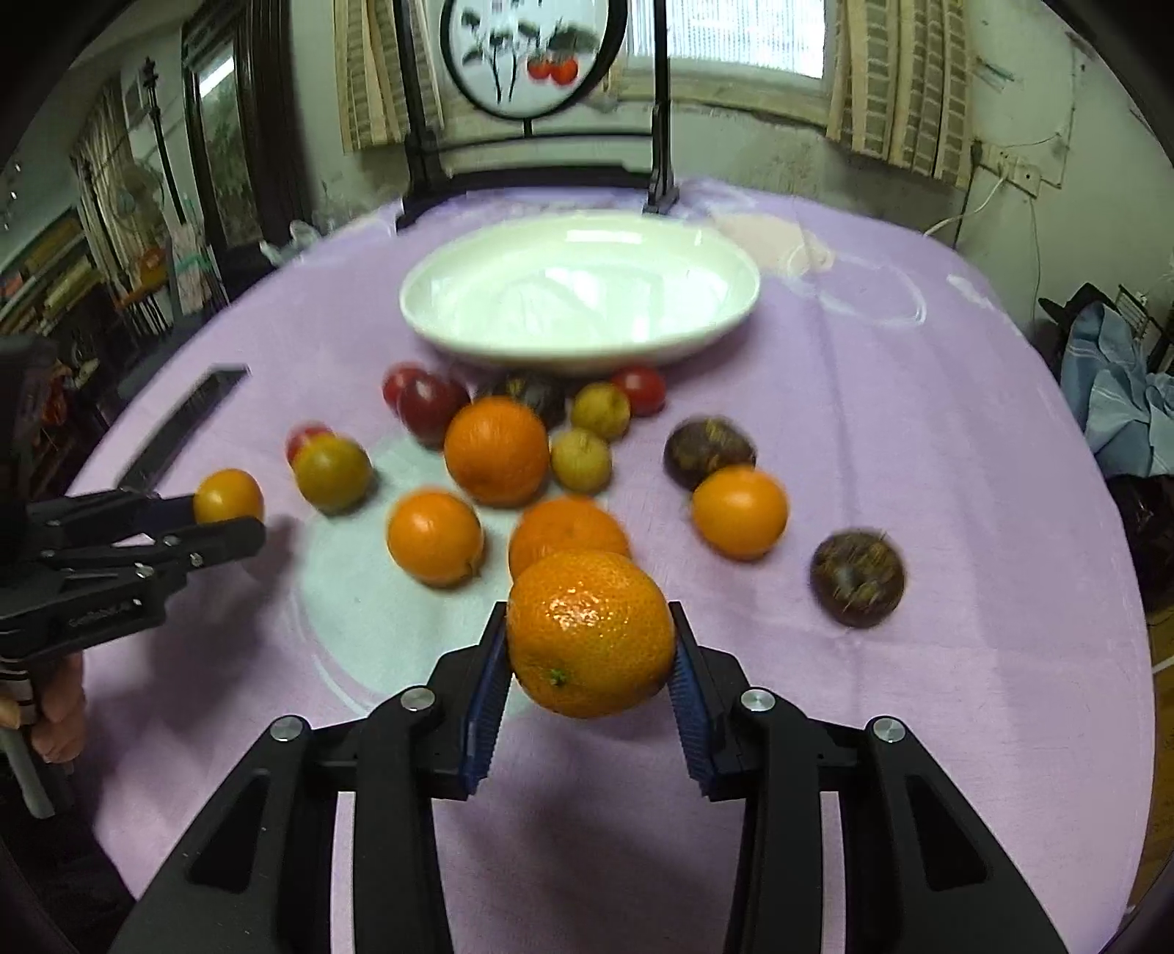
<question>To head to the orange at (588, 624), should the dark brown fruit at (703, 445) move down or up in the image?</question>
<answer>down</answer>
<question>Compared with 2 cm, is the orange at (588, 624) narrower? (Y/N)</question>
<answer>N</answer>
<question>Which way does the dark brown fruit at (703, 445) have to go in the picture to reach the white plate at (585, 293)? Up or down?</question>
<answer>up</answer>
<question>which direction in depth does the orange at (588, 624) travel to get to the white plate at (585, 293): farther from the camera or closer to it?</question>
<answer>farther</answer>
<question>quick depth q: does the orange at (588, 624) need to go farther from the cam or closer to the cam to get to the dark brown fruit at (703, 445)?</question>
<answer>farther</answer>
